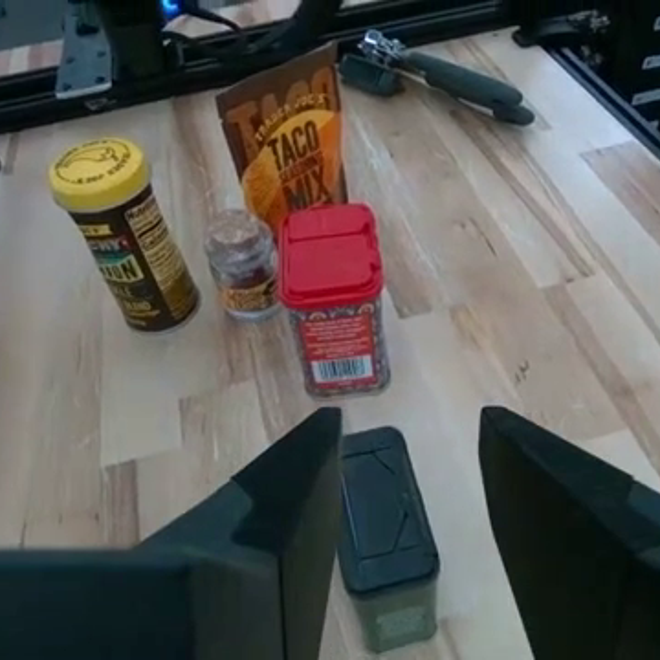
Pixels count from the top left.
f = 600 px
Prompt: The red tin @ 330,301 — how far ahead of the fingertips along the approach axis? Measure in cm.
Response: Something like 16.0 cm.

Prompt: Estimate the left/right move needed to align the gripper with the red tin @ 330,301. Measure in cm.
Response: Approximately 2.6 cm to the left.

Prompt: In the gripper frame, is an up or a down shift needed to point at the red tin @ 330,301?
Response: The gripper should go down.

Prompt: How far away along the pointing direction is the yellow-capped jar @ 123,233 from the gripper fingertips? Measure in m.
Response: About 0.211 m.

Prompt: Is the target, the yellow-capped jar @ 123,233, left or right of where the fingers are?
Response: Easy: left.

